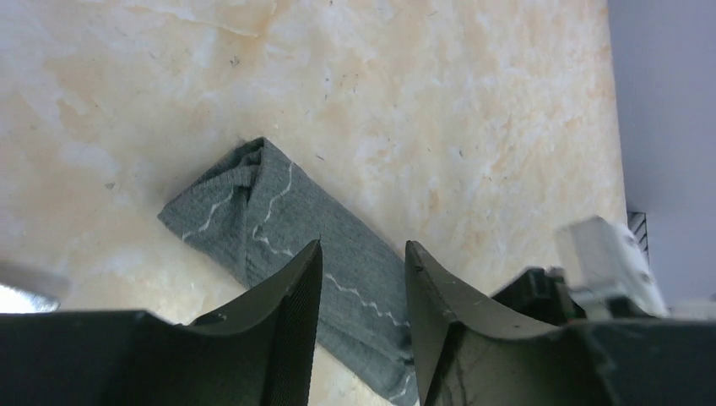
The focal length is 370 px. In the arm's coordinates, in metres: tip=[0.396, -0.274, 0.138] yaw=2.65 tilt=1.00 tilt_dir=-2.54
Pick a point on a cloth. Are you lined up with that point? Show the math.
Cloth: at (254, 209)
Spot straight below the gripper: (271, 229)
Error right in the picture ≈ -0.014 m
Error up in the picture ≈ 0.013 m
Picture right, in the arm's axes = (cos(yaw), sin(yaw)) = (cos(2.65), sin(2.65)) = (-0.882, 0.472)
Picture up, in the arm's axes = (-sin(yaw), cos(yaw)) = (-0.472, -0.882)
Move = error right × picture right + error up × picture up = -0.014 × (-0.882, 0.472) + 0.013 × (-0.472, -0.882) = (0.006, -0.018) m
Target = tip + move = (0.396, -0.274) + (0.006, -0.018) = (0.402, -0.292) m
Length of the move = √(0.006² + (-0.018)²) = 0.019 m
Lined up (within 0.02 m)? 0.019 < 0.02, so yes
